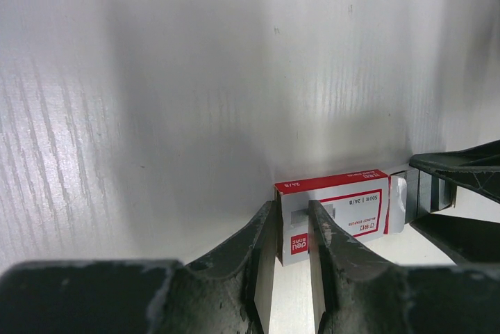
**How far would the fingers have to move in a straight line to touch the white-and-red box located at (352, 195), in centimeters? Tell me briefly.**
About 3.6 centimetres.

